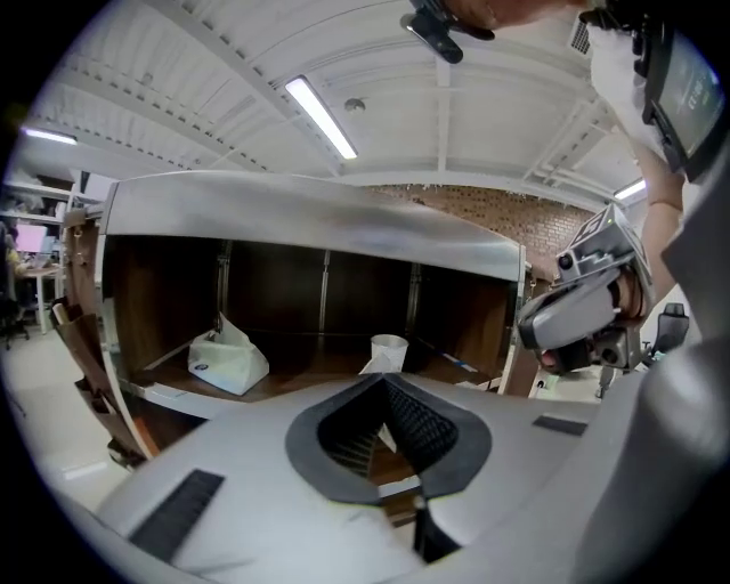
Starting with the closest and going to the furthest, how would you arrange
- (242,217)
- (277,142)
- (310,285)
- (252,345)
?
(242,217)
(252,345)
(310,285)
(277,142)

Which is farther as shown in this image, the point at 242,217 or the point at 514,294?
the point at 514,294

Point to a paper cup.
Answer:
(388, 350)

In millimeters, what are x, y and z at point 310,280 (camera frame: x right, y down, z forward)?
(-204, -34, 571)

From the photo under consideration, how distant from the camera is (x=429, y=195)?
2.066 meters

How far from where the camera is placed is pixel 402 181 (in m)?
2.152

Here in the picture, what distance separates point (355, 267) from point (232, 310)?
1.517 ft

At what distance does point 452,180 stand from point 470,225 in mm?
2399

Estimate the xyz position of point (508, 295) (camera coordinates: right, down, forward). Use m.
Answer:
(0.286, 0.012, 0.303)

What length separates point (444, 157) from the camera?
175.2 cm

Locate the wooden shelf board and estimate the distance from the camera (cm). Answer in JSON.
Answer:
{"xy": [308, 371], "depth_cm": 33.1}

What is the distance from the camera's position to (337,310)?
0.596 metres

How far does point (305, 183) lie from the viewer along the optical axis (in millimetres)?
162

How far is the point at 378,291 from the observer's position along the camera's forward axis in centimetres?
63.8

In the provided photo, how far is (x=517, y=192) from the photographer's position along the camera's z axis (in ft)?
5.617

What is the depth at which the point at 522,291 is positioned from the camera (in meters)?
0.282

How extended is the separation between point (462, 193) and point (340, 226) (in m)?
2.475

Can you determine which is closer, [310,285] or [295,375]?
[295,375]

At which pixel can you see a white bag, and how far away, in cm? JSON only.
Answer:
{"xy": [227, 363], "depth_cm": 23.1}

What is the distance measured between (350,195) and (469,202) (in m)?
2.410
